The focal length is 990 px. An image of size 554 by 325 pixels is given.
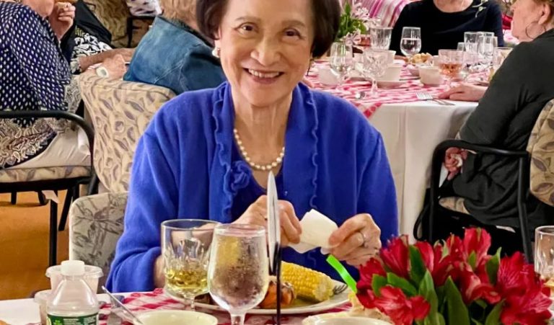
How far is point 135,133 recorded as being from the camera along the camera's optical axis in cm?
352

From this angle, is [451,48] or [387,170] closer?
[387,170]

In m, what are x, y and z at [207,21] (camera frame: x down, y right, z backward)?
(-0.29, -0.14, -2.04)

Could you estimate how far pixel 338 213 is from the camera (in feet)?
6.73

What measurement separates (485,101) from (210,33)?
169 centimetres

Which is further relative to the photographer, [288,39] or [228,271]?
[288,39]

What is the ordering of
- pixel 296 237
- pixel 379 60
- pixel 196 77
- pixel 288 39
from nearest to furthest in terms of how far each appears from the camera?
pixel 296 237 < pixel 288 39 < pixel 196 77 < pixel 379 60

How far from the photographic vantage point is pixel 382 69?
4.02 meters

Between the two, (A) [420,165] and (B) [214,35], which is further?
(A) [420,165]

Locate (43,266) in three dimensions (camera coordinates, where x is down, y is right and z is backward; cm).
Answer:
(49, -110, -468)

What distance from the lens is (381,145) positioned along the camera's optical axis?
2.09m

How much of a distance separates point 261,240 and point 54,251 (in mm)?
3033

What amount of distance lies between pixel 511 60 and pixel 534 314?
7.80ft

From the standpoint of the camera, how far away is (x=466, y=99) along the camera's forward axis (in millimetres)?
3779

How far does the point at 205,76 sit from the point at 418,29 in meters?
1.88

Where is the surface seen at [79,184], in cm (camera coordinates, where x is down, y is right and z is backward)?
(9, -83, -419)

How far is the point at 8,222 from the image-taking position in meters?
5.43

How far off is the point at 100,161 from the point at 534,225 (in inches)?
63.4

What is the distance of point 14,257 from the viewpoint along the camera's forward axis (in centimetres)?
481

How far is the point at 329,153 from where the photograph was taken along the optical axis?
6.73 ft

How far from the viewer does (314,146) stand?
6.66ft

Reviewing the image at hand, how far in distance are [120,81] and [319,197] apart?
1.69 meters

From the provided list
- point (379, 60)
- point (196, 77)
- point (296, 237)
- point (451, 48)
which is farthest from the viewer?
point (451, 48)
